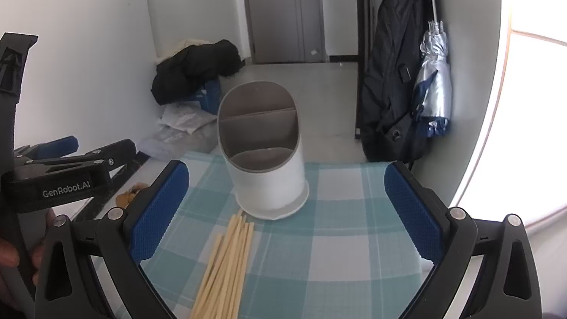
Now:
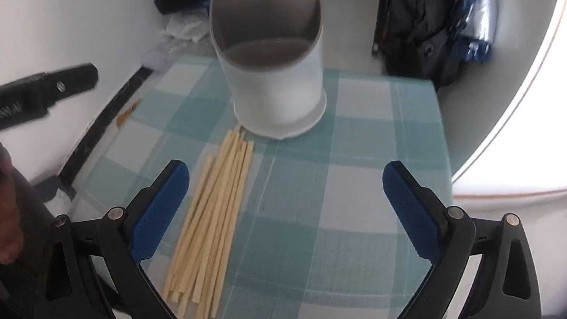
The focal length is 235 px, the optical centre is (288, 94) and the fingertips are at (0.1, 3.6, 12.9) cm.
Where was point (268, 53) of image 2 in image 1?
[262, 158]
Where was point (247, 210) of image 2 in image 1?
[252, 272]
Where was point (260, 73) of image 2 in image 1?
[257, 173]
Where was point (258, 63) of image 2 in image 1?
[255, 166]
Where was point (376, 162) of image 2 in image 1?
[351, 231]
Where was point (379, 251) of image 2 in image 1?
[358, 294]
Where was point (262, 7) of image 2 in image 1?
[256, 123]
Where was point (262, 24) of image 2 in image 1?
[256, 135]
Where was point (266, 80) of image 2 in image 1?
[262, 178]
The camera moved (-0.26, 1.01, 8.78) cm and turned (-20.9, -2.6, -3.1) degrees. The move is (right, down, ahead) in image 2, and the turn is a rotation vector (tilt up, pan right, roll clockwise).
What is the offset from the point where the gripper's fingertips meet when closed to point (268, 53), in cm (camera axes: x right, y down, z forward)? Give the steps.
In image 1: (262, 158)
Lens distortion: too large to triangulate
Depth ≈ 21.3 cm
Right of the camera = (x - centre x) × depth / focal length = (268 - 288) × 21.3 / 235 = -1.8 cm
Down from the camera = (y - centre y) × depth / focal length = (53 - 94) × 21.3 / 235 = -3.7 cm
From the fingertips = (right, down, depth) - fingertips = (-1.8, -3.7, 21.3) - (0.1, 3.6, 12.9) = (-1.9, -7.3, 8.4) cm
Would the fingertips close on that exact spot? no
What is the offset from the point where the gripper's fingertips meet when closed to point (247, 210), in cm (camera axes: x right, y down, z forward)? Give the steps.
In image 1: (252, 272)
Lens distortion: too large to triangulate
Depth ≈ 20.7 cm
Right of the camera ≈ -4.0 cm
Down from the camera ≈ 11.4 cm
From the fingertips = (right, down, depth) - fingertips = (-4.0, 11.4, 20.7) - (0.1, 3.6, 12.9) = (-4.1, 7.8, 7.8) cm
Would the fingertips close on that exact spot? no
